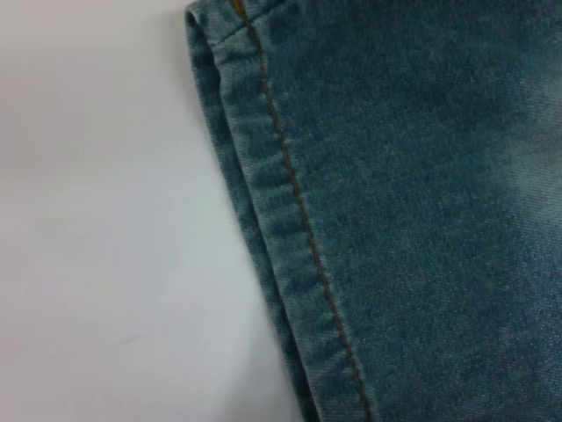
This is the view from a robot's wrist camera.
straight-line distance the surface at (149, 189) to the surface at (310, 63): 7.2 cm
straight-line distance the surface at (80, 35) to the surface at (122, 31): 1.5 cm
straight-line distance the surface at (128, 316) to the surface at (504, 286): 13.1 cm
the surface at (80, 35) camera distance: 19.4 cm
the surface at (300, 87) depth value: 18.6 cm
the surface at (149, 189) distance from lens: 19.3 cm
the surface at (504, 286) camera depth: 18.4 cm
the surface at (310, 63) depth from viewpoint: 18.6 cm
